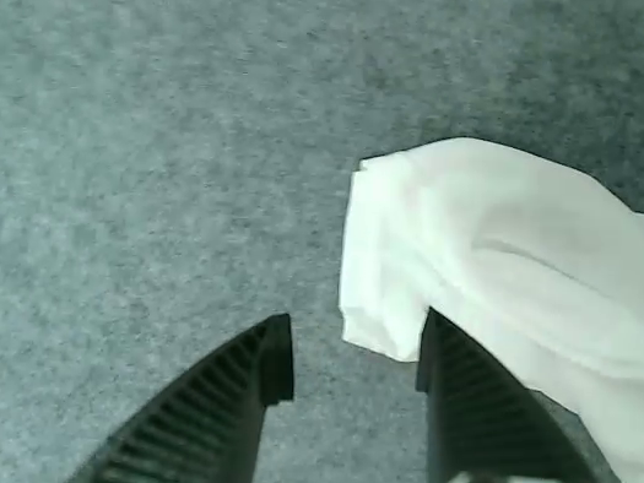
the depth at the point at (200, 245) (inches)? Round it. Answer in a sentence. Looking through the camera, the point at (200, 245) is about 10 in away.
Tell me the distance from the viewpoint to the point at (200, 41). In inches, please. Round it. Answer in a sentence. The depth of the point at (200, 41) is 10 in.
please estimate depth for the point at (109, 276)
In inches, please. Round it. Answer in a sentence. The scene depth at the point at (109, 276) is 11 in.
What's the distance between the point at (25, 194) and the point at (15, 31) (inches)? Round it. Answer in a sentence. The point at (25, 194) and the point at (15, 31) are 3 in apart.
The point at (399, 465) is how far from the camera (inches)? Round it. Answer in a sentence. In camera coordinates, the point at (399, 465) has a depth of 10 in.
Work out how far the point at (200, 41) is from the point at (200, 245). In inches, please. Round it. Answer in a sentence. The estimated distance from the point at (200, 245) to the point at (200, 41) is 4 in.
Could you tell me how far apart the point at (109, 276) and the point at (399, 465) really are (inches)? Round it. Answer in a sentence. The straight-line distance between the point at (109, 276) and the point at (399, 465) is 6 in.
